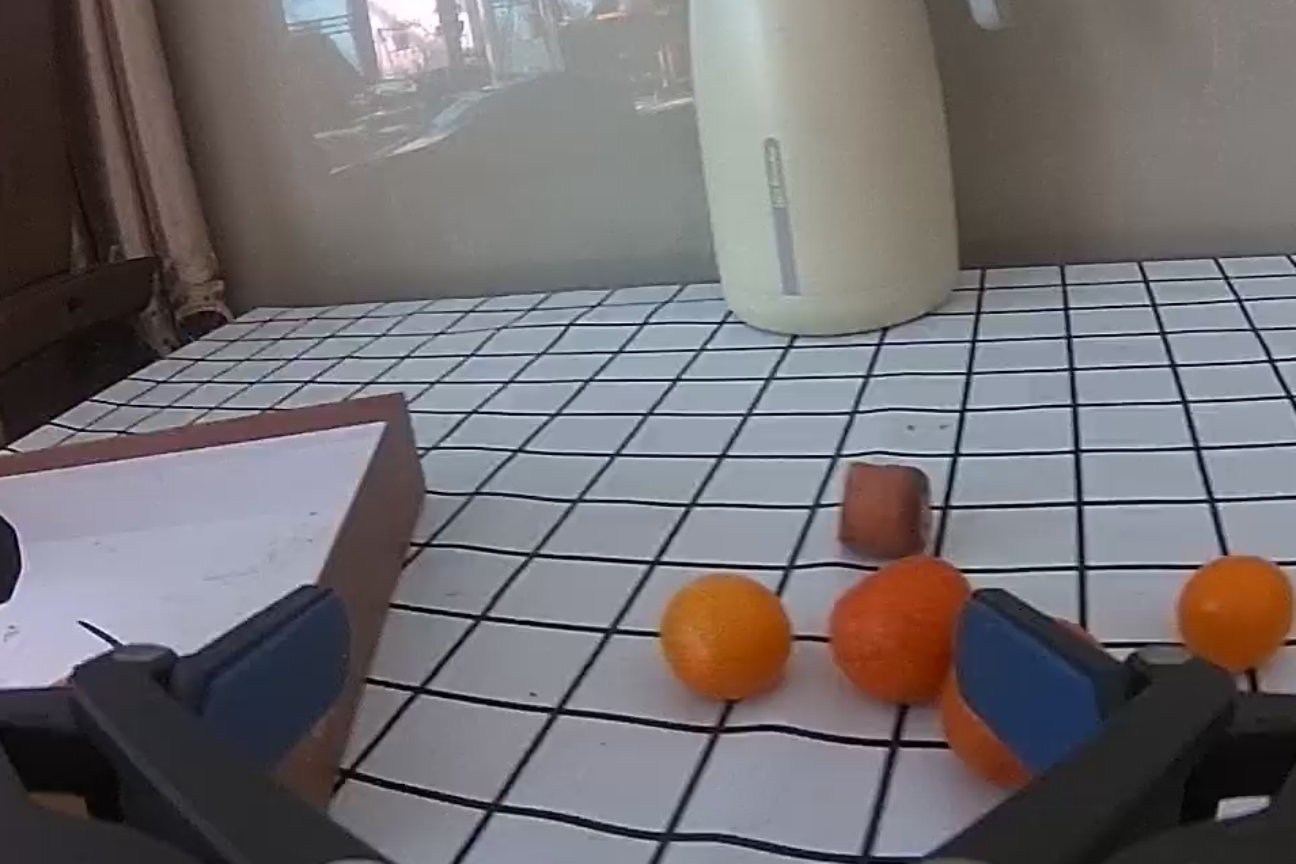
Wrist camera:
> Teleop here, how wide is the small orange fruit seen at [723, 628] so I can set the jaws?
Around 1.4 inches.
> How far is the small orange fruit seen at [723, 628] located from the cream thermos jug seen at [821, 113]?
Around 11.6 inches.
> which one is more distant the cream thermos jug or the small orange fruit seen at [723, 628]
The cream thermos jug.
